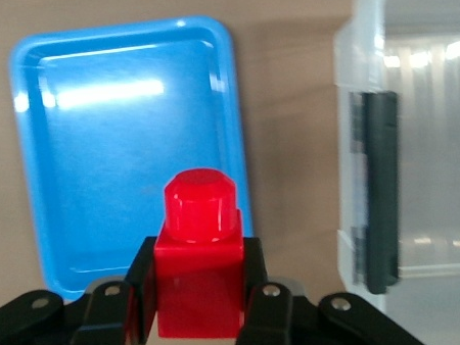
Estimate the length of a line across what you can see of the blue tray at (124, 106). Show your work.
Physical size ~ 26.4 cm
Opposite edges: (26, 170), (241, 143)
Apparent size = sqrt((241 - 26)**2 + (170 - 143)**2) = 217 px
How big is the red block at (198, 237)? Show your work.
Physical size ~ 5.8 cm
Opposite edges: (198, 169), (198, 337)
Apparent size = 337 - 169 = 168 px
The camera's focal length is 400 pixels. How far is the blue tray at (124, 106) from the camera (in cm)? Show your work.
Distance from the camera = focal length * physical size / apparent size = 400 * 26.4 / 217 = 48.7 cm
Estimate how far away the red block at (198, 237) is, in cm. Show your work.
Distance from the camera = focal length * physical size / apparent size = 400 * 5.8 / 168 = 13.8 cm
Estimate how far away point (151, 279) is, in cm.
13.7
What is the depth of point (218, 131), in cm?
50.5
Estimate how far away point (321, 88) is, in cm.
50.4
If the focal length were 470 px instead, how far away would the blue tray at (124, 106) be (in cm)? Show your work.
Distance from the camera = focal length * physical size / apparent size = 470 * 26.4 / 217 = 57.2 cm
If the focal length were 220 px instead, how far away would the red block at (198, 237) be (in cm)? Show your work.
Distance from the camera = focal length * physical size / apparent size = 220 * 5.8 / 168 = 7.6 cm
